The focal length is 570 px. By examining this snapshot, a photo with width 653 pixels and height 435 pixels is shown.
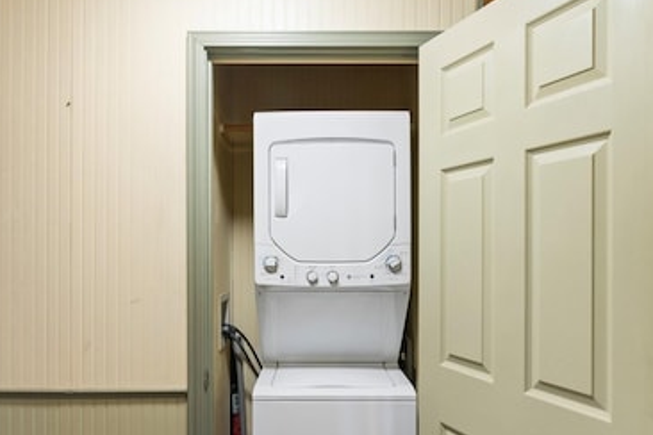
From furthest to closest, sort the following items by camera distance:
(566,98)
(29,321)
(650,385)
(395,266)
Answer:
(395,266)
(29,321)
(566,98)
(650,385)

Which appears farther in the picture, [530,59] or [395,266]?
[395,266]

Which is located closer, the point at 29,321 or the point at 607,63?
the point at 607,63

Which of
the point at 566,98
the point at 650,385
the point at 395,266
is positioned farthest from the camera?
the point at 395,266

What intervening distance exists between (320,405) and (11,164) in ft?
4.12

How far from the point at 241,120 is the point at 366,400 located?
1498mm

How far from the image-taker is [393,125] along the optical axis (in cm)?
212

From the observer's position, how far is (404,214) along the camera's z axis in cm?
213

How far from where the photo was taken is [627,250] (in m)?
1.12

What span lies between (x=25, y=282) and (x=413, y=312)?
1453mm

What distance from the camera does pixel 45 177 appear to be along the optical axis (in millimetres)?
1772

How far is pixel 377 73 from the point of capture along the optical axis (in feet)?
9.00

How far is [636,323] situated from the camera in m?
1.10

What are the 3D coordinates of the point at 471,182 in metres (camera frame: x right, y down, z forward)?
(0.38, -0.09, 1.52)

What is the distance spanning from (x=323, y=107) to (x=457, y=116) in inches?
48.9

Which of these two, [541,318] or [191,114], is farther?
[191,114]

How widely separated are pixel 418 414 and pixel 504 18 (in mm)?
1184

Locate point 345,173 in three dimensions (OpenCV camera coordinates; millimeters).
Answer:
(68, -159, 2126)

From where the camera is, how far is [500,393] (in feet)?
4.57

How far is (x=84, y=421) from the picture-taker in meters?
1.74

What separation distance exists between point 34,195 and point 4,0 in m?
0.61

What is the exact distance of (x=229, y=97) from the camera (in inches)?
108

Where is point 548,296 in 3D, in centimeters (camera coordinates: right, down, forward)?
(50, 18, 128)
